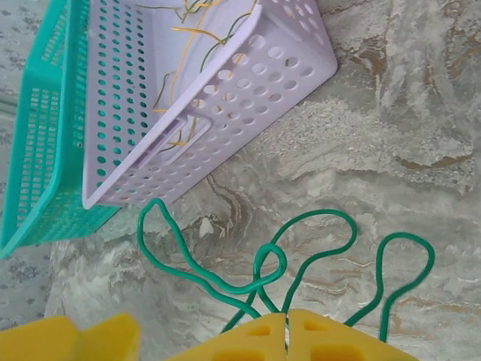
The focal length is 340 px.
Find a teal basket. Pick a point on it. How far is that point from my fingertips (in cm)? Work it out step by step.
Where the fingertips would meet: at (286, 328), depth ~ 9.3 cm
Teal basket: at (44, 210), depth ~ 34.4 cm
Forward = object depth - fingertip depth = 34.4 - 9.3 = 25.1 cm
Right of the fingertips ~ -24.2 cm
Down from the fingertips ~ -2.3 cm
Total distance = sqrt(forward**2 + right**2 + down**2) = sqrt(25.1**2 + (-24.2)**2 + (-2.3)**2) = 34.9 cm
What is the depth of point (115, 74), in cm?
39.8
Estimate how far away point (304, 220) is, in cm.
23.6
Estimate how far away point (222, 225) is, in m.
0.300
